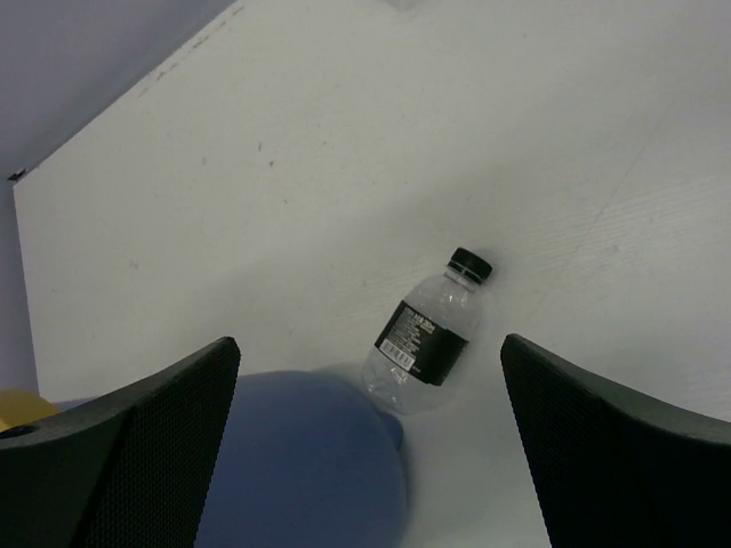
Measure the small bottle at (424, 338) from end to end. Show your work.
Physical size ≈ 13.6 cm
Opposite edges: (392, 409), (466, 250)
Apparent size = √((466 - 392)² + (409 - 250)²) = 175 px
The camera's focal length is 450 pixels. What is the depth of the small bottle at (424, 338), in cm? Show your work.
Distance = focal length × physical size / apparent size = 450 × 13.6 / 175 = 35.0 cm
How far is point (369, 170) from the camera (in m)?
0.422
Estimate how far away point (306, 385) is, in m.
0.365
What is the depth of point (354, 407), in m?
0.365
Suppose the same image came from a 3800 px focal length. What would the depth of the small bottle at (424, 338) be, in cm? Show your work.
Distance = focal length × physical size / apparent size = 3800 × 13.6 / 175 = 295.3 cm
